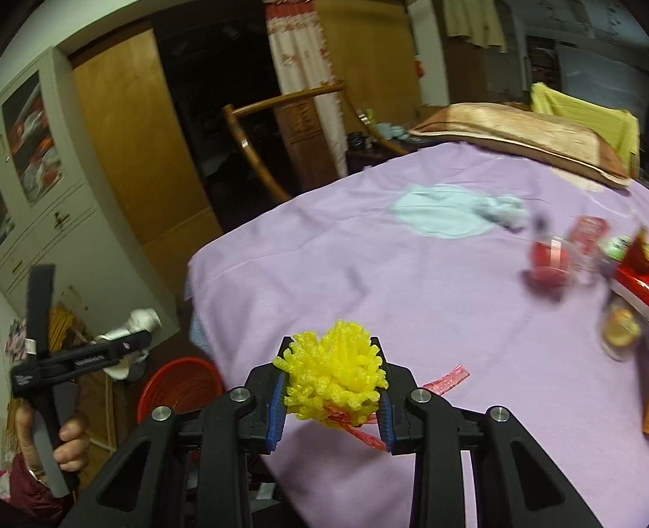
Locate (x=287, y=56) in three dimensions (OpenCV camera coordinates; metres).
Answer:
(-0.246, -1.346, 1.330)

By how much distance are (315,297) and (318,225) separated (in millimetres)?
128

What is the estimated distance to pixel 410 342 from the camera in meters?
0.19

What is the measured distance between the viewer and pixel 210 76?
7.927 feet

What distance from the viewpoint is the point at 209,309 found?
0.26m

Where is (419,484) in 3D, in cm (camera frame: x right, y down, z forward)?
(2.1, 4.9, 4.2)

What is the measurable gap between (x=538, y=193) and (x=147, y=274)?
5.367 ft

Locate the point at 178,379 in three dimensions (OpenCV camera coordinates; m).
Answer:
(-0.310, 0.237, 0.464)

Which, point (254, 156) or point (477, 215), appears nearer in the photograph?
point (477, 215)

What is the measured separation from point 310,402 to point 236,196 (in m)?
3.51

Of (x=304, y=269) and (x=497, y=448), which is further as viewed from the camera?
(x=304, y=269)

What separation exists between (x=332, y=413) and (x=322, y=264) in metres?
0.20

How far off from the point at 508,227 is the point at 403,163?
25.8 cm

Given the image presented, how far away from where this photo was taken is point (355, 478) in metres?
0.12

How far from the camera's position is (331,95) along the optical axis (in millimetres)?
1634

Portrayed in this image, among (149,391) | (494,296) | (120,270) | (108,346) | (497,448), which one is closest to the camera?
(497,448)

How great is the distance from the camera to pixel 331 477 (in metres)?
0.12

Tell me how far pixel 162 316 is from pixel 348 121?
1.84 metres

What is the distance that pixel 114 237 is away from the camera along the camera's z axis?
0.96m

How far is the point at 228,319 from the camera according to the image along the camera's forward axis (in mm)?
239

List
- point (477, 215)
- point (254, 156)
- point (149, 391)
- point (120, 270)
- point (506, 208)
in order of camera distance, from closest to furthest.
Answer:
point (506, 208) → point (477, 215) → point (149, 391) → point (254, 156) → point (120, 270)

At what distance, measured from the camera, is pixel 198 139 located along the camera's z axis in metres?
3.14

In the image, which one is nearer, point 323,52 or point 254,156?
point 254,156
